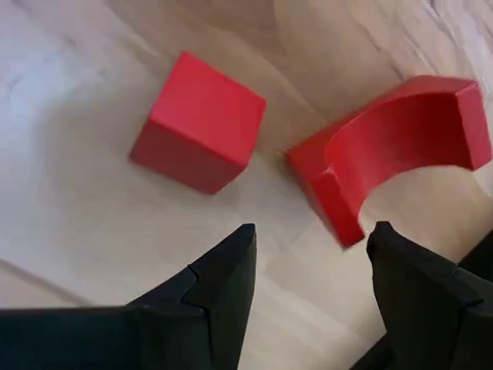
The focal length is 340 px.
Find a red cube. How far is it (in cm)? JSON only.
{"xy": [197, 122], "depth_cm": 9.7}
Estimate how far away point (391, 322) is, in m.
0.088
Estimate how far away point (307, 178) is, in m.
0.105
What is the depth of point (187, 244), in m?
0.129
